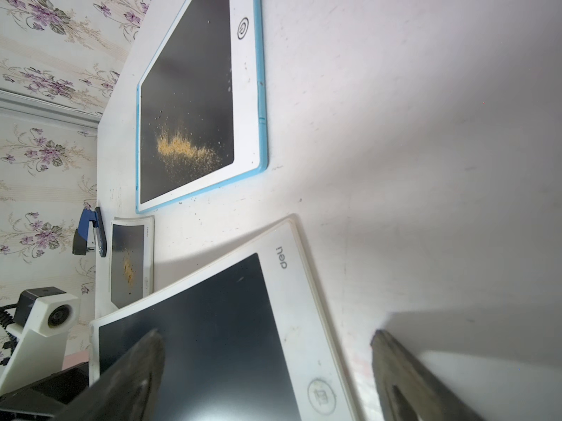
**Question:** Nearer to camera: the smaller powdered tablet at (129, 262), or the blue-framed tablet at (187, 109)?
**Answer:** The blue-framed tablet

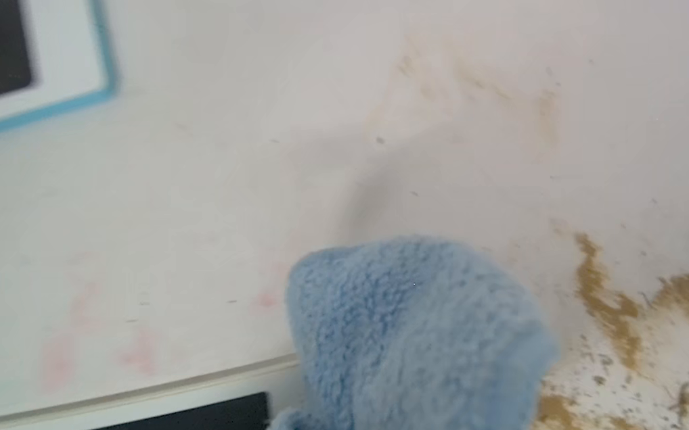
**Question:** Nearer to camera: pixel (660, 61), or pixel (582, 380)?
**Answer:** Pixel (582, 380)

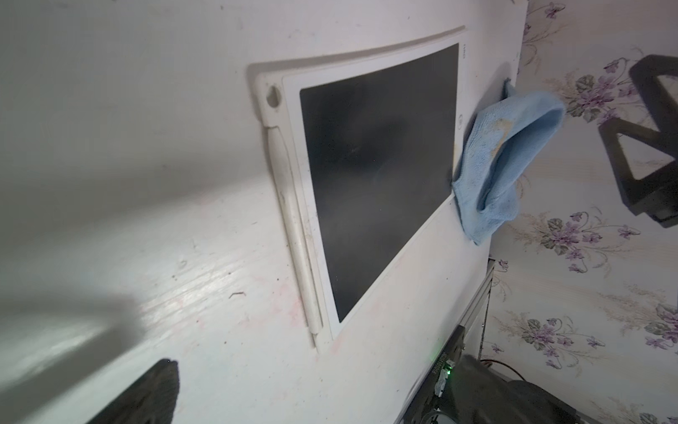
**Question:** Nearer to camera: pixel (204, 343), or the crumpled blue cloth at (502, 155)?
**Answer:** Pixel (204, 343)

